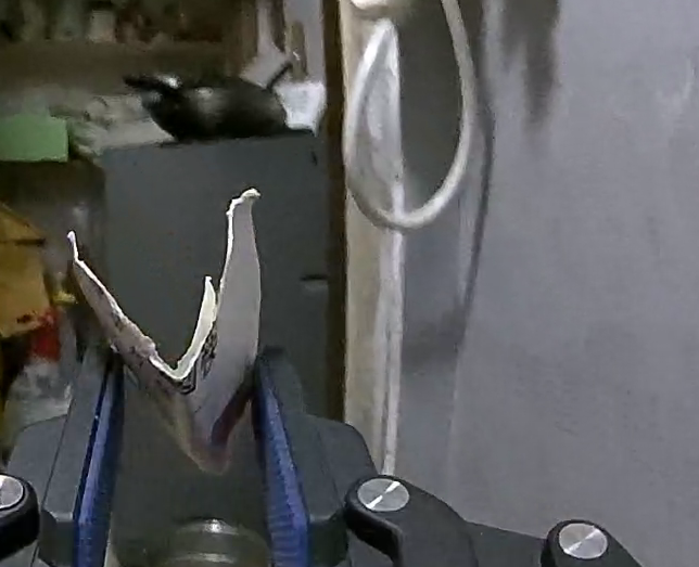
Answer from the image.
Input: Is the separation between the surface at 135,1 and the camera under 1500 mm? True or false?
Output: false
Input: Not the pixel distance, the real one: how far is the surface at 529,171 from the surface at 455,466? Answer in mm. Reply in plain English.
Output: roughly 426 mm
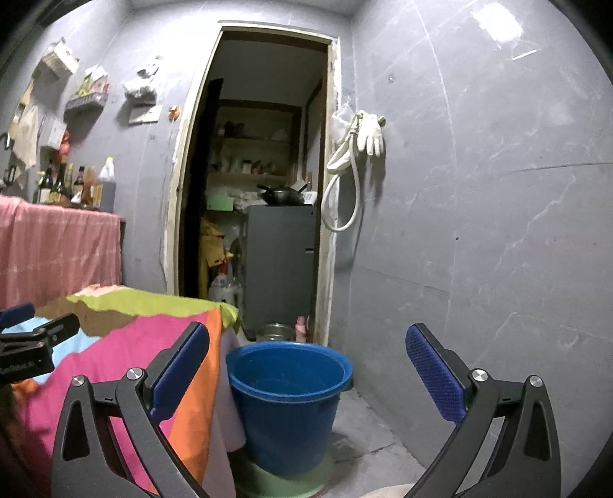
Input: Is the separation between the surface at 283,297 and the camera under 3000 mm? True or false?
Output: true
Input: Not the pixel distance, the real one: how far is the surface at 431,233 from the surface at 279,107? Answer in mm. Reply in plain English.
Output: roughly 2263 mm
